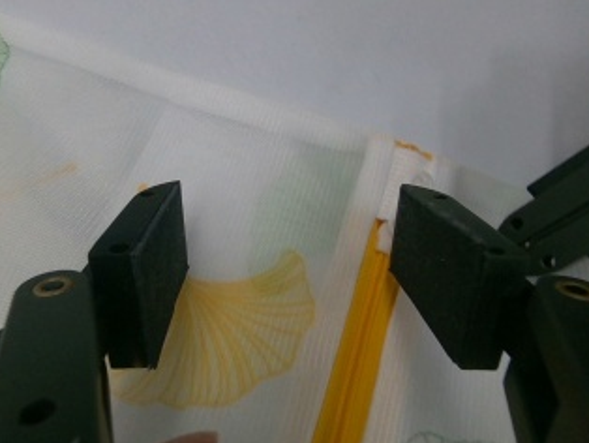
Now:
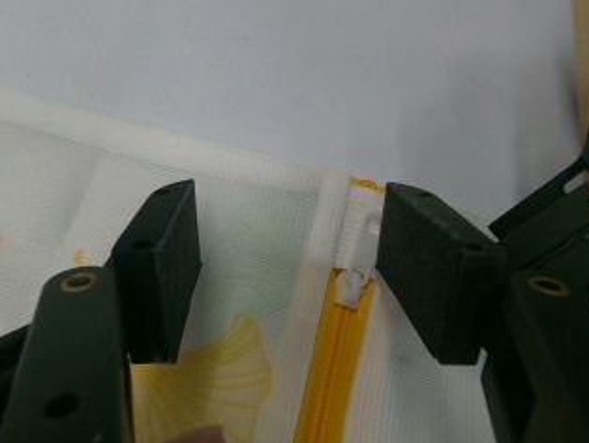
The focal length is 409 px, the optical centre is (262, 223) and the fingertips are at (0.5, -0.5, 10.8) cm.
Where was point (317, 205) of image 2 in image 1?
[363, 164]
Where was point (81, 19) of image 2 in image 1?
out of view
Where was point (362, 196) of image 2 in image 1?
[406, 158]
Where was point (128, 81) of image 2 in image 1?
[192, 44]
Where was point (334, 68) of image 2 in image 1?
[382, 48]
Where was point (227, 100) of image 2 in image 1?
[282, 67]
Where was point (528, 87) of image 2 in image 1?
[566, 76]
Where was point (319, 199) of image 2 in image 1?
[365, 159]
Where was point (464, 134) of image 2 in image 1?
[503, 111]
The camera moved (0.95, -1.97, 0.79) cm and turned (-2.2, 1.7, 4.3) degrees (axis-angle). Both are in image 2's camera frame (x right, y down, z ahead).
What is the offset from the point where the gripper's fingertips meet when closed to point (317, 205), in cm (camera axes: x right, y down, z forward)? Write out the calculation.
In image 1: (363, 164)
Lens distortion: small
Corrected for the turn = (363, 164) rotated by (2.2, -1.7, -4.3) degrees = (346, 141)
Disparity in y = 141 - 205 = -64 px
Pixels from centre = 141 - 223 = -82 px
Depth = (focal length · move down - pixels from centre · move ahead) / disparity = (409 · (-1.97) - (-82) · 0.79) / (-64) = (-805.73 - (-64.78)) / (-64) = -740.95 / (-64) = 11.6 cm
Right of the camera = (x - centre x) · depth / focal length = (317 - 262) · 11.6 / 409 = 1.6 cm
Down from the camera = (y - centre y) · depth / focal length = (205 - 223) · 11.6 / 409 = -0.5 cm
Offset = (right, down, depth) - fingertips = (1.6, -0.5, 11.6) - (0.5, -0.5, 10.8) = (1.1, 0.0, 0.8) cm
Between the fingers? maybe
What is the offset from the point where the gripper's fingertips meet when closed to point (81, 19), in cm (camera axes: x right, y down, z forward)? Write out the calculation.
In image 1: out of view, so can't triangulate
Estimated depth ≈ 13.4 cm
Right of the camera = (x - centre x) · depth / focal length = (81 - 262) · 13.4 / 409 = -5.9 cm
Down from the camera = (y - centre y) · depth / focal length = (19 - 223) · 13.4 / 409 = -6.7 cm
Offset = (right, down, depth) - fingertips = (-5.9, -6.7, 13.4) - (0.5, -0.5, 10.8) = (-6.4, -6.2, 2.6) cm
Between the fingers? no
